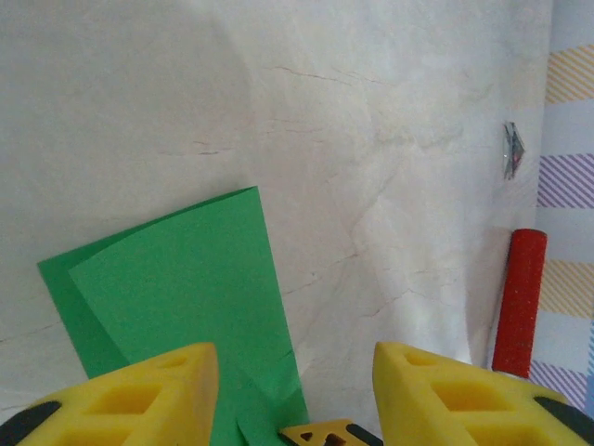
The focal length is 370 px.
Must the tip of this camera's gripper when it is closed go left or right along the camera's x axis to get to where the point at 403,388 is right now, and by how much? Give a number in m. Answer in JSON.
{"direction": "right", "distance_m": 0.021}

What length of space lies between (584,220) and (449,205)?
0.382 meters

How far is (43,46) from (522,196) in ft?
1.893

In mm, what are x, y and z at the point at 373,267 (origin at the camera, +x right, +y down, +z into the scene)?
(59, 31, 263)

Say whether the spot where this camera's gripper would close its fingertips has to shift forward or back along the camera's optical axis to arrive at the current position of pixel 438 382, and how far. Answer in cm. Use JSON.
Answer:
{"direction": "back", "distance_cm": 2.2}

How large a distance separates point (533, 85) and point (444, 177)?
322mm

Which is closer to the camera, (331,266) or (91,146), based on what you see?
(91,146)

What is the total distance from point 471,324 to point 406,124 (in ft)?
0.839

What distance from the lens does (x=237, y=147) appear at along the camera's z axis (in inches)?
6.87

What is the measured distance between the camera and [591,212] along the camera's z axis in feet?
1.848

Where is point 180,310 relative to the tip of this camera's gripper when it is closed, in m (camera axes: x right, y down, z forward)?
(-0.049, 0.002, 0.065)

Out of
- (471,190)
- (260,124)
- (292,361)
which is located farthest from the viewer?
(471,190)

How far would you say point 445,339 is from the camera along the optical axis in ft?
1.185

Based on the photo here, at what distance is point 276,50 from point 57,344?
0.163m

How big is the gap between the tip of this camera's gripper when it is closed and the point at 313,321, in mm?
131

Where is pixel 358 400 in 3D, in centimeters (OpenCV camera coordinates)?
(4.8, 12.7, 26.2)

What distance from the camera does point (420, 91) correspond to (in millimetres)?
295

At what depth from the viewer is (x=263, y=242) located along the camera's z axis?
0.618ft

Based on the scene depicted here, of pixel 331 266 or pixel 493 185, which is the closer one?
pixel 331 266

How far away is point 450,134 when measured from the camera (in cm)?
33.9

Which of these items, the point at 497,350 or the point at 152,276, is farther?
the point at 497,350

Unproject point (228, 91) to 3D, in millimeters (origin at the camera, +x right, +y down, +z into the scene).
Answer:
(-29, -62, 169)

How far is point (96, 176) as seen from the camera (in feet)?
0.436

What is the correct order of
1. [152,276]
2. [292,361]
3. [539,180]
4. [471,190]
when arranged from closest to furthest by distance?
[152,276], [292,361], [471,190], [539,180]

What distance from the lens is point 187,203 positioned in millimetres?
159

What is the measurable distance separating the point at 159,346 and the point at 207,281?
3.4cm

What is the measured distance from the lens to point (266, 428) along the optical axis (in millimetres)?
199
